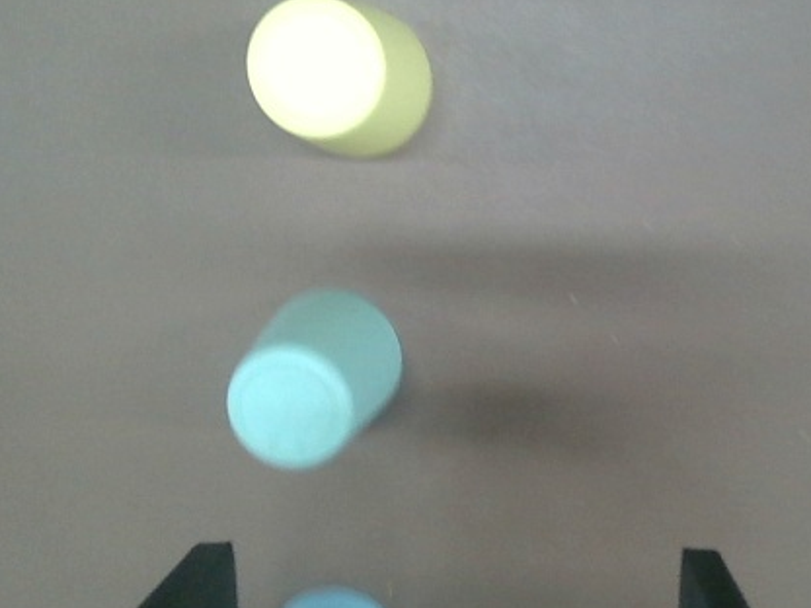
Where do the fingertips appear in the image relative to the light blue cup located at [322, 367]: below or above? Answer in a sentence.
The fingertips appear below the light blue cup located at [322, 367] in the image.
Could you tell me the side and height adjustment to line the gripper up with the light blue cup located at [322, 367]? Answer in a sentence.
That's 0.070 metres to the left and 0.009 metres up.
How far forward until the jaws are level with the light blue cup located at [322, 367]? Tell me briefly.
Looks like 0.161 metres.
